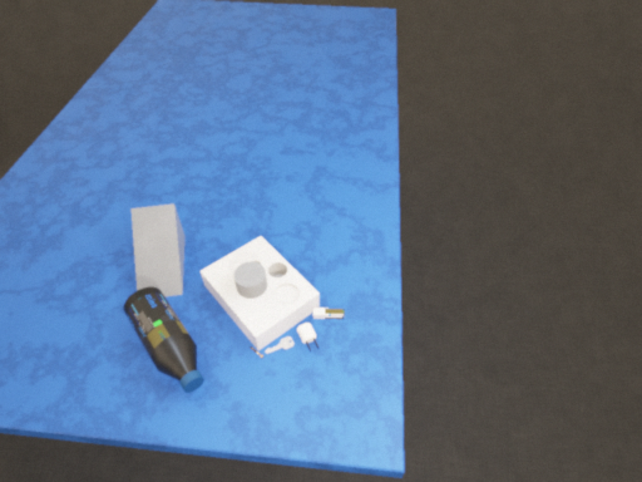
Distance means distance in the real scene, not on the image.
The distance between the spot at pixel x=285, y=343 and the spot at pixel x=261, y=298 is 8cm.
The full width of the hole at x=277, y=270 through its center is 3cm.
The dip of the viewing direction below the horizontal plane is 48 degrees.
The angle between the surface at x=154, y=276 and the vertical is 58 degrees.
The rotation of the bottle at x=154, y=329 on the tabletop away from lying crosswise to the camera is 52 degrees.
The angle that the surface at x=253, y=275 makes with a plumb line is 90 degrees.
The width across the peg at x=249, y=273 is 5cm.
